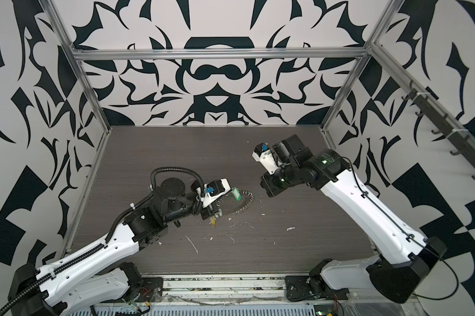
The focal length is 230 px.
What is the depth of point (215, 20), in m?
0.859
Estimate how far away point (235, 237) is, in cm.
86.6
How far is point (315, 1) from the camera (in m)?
0.814
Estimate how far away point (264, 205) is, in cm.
94.9
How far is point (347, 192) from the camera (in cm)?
45.6
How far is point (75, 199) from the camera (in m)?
1.002
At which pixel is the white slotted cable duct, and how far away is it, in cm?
(288, 311), 71.8 cm
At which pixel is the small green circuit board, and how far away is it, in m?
(326, 314), 0.720 m
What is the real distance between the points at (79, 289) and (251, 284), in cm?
51.9
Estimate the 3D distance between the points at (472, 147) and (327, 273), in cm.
47.2
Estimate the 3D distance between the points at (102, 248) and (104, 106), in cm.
87.5
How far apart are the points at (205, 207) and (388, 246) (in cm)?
37.5
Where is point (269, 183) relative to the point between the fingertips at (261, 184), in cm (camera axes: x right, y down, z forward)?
-0.2, -1.9, -10.3
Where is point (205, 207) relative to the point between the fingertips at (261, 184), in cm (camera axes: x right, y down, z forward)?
-17.9, 3.5, -15.2
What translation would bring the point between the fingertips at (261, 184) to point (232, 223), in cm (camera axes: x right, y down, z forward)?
-7.3, 17.6, 16.1
